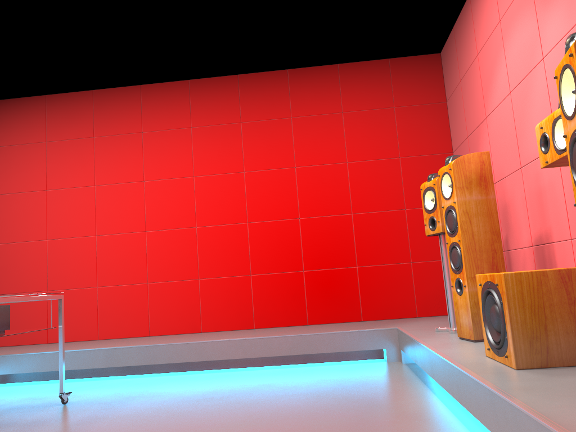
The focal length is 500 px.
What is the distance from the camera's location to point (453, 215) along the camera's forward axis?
9.24 ft

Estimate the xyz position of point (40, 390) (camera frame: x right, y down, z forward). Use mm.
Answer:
(-1833, 1291, 3698)

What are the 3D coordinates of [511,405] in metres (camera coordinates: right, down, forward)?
(0.64, 0.54, 1.42)

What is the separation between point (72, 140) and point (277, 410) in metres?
3.71

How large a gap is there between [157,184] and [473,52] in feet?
10.1

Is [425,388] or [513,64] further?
[513,64]

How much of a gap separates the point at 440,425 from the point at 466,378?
1.07 ft

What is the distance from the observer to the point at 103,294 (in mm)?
4800

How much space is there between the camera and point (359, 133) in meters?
4.81

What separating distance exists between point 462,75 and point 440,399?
2.80 metres

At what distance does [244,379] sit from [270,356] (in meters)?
0.39

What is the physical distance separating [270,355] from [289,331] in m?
0.40

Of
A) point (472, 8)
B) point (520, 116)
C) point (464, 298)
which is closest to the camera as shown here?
point (464, 298)

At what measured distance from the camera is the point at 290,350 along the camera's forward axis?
381 cm

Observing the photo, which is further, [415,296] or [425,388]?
[415,296]

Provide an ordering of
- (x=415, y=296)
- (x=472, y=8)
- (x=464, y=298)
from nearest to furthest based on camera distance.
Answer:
(x=464, y=298) → (x=472, y=8) → (x=415, y=296)

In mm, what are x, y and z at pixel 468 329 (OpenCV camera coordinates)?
(983, 621, 2721)

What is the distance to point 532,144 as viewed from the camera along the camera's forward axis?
2969 mm

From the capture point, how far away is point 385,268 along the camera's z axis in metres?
4.62

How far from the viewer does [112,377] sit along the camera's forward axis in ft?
13.3

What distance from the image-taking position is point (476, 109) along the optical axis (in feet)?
12.9

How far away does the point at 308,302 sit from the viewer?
15.2 feet

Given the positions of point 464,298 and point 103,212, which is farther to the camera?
point 103,212
